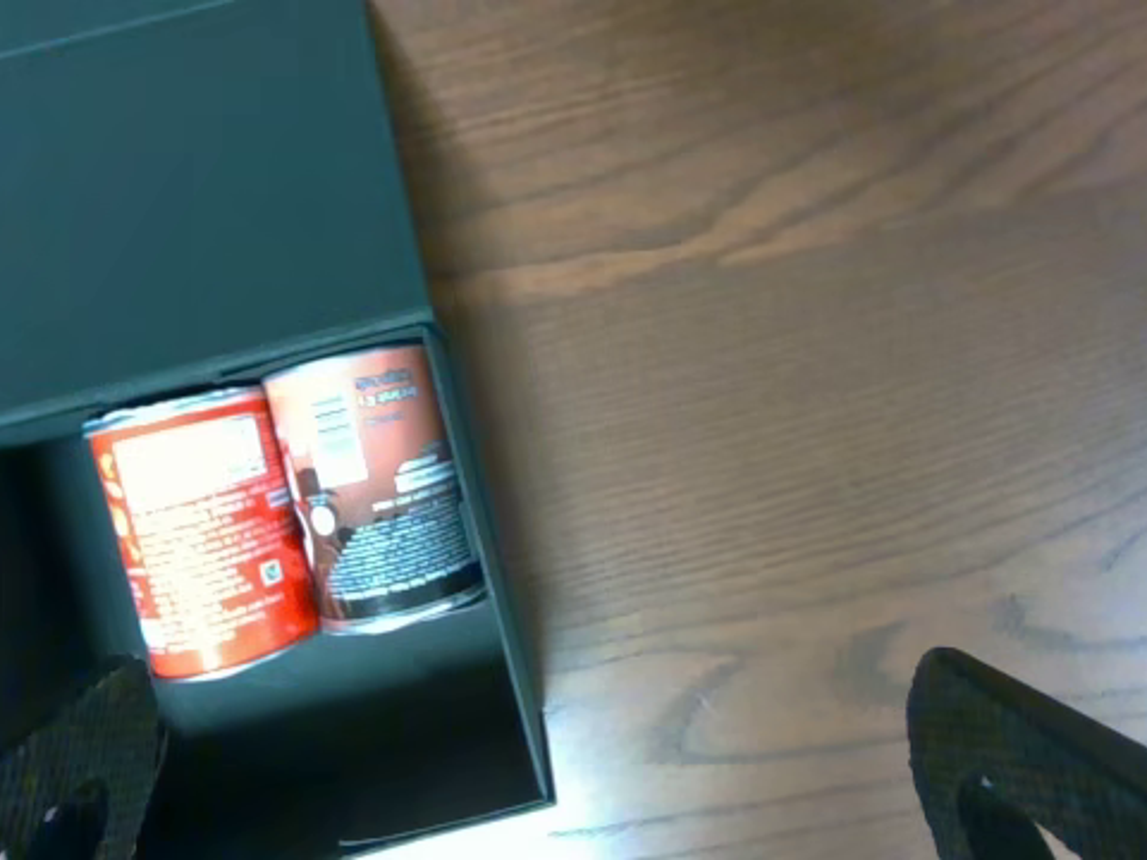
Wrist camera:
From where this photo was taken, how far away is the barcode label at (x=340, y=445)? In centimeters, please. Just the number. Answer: 27.9
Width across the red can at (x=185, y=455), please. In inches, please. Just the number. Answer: 2.5
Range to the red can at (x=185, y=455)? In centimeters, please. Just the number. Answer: 27.9
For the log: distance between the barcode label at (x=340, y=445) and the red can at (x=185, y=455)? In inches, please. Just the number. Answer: 2.2
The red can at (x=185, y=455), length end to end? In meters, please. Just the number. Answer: 0.100
